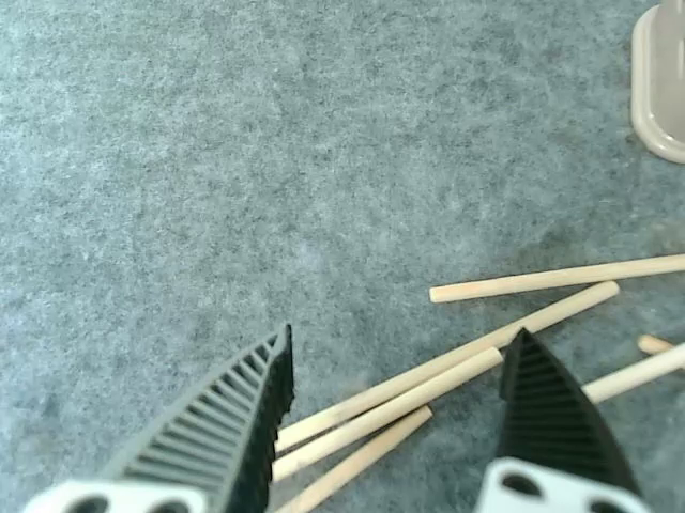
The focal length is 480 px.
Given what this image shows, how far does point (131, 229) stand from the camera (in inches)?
7.46

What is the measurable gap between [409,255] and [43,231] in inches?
5.72

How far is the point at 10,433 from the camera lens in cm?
17.0

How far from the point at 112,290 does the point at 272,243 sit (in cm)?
6.3

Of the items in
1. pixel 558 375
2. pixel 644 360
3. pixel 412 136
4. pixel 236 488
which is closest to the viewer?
pixel 236 488

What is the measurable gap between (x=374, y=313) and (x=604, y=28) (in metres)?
0.15

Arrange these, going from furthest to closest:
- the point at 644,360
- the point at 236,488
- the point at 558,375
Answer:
1. the point at 644,360
2. the point at 558,375
3. the point at 236,488

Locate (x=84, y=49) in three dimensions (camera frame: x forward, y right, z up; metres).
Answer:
(0.220, -0.117, 0.095)

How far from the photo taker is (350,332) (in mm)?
168

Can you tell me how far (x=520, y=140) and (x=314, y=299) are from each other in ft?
0.32

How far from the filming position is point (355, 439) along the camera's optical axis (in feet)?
0.51

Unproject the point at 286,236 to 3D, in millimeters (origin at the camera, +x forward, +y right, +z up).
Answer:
(181, -21, 8)

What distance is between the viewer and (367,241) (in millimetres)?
177

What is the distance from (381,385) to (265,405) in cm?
6.8

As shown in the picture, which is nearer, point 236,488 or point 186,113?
point 236,488

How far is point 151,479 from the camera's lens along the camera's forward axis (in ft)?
0.26

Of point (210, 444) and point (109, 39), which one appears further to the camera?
point (109, 39)

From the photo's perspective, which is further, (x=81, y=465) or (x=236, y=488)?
(x=81, y=465)

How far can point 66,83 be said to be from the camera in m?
0.21

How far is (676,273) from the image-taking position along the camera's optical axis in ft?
0.53

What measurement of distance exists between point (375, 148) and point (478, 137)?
0.04 meters

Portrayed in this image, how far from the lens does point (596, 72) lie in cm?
18.8

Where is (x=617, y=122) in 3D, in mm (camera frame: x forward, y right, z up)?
(181, 103, 51)
